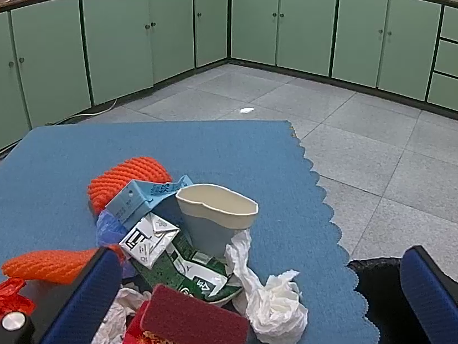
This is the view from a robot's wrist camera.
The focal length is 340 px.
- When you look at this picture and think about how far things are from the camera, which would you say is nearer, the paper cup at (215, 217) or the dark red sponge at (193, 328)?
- The dark red sponge.
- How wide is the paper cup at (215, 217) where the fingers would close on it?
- About 7.4 cm.
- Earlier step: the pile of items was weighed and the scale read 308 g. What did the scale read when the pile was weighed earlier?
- 308 g
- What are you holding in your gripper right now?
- Nothing that I can see
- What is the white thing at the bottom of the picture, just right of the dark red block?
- A crumpled tissue or paper
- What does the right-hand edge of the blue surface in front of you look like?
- It has a wavy, scalloped edge.
